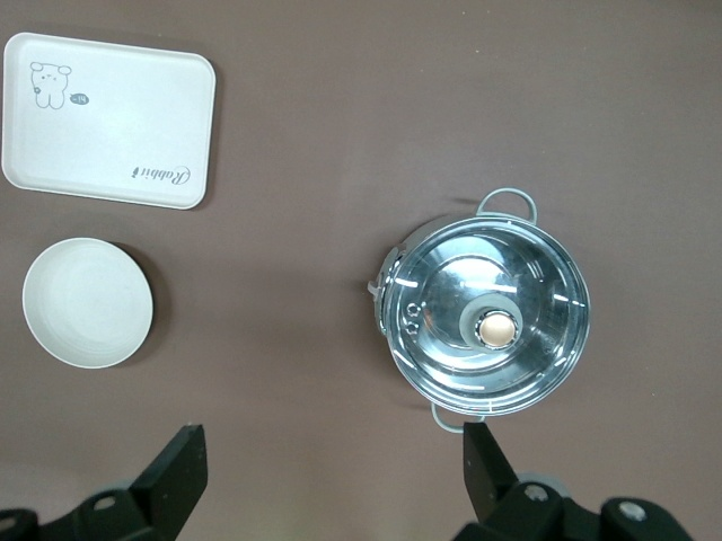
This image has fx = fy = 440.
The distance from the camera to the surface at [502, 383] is 554mm.
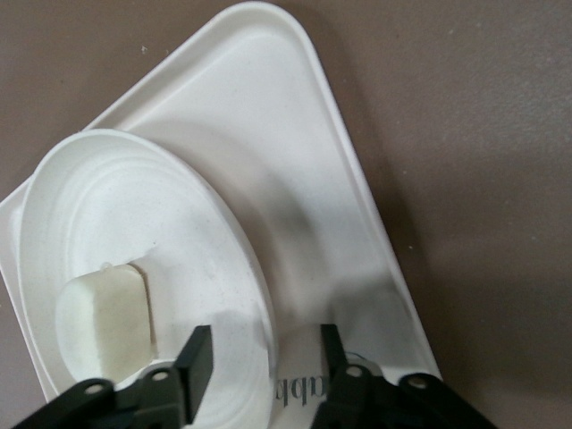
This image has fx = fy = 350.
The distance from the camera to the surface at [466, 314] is 130mm.
